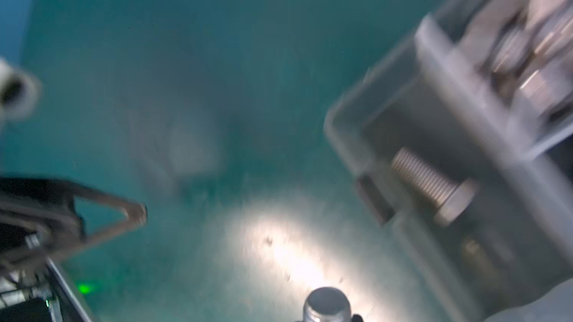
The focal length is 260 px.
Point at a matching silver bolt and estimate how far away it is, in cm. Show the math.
Pixel: (450, 196)
Endpoints: (396, 172), (466, 207)
Size in pixels = sqrt((466 - 396)^2 + (207 - 172)^2) = 78 px
Real size ≈ 4.8 cm
Distance = focal length * real size / size in pixels = 260 * 4.8 / 78 = 16.0 cm
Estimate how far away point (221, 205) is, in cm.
24.6
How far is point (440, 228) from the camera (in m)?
0.169
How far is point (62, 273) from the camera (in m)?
0.370
